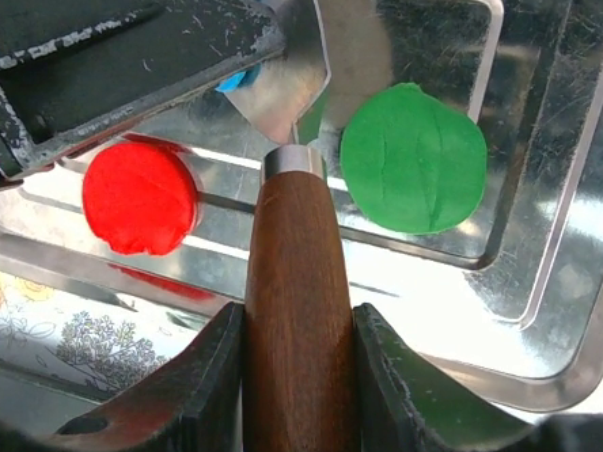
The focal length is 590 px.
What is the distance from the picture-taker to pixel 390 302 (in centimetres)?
26.8

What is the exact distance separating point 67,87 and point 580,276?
205 millimetres

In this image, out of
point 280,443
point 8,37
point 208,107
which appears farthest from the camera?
point 208,107

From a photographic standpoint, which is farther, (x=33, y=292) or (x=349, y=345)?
(x=33, y=292)

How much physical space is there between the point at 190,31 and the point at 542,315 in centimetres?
18.3

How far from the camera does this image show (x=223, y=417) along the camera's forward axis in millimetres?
88

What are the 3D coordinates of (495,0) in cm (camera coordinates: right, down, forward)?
(7.4, -8.7, 22.7)

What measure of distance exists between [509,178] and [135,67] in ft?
0.507

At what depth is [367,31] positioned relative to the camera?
244 mm

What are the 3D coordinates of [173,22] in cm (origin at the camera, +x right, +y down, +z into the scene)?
(-3.6, -5.7, 16.5)

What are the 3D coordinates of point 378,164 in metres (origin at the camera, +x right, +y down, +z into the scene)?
(0.032, -0.026, 0.248)

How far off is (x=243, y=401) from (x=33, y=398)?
0.928 ft

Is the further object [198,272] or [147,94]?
[198,272]

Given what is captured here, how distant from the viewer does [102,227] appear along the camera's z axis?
11.66 inches

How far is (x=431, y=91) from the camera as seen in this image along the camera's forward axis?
24.2 cm

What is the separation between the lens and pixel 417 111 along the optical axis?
238mm

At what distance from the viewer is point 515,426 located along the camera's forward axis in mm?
71

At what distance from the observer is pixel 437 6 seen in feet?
0.766

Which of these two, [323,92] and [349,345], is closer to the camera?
[349,345]

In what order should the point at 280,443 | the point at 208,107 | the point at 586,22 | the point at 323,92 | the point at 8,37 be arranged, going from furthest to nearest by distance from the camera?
the point at 208,107 → the point at 586,22 → the point at 323,92 → the point at 8,37 → the point at 280,443

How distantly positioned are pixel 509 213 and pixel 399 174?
48mm

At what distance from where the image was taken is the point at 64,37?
0.153m

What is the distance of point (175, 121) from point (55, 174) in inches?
3.05
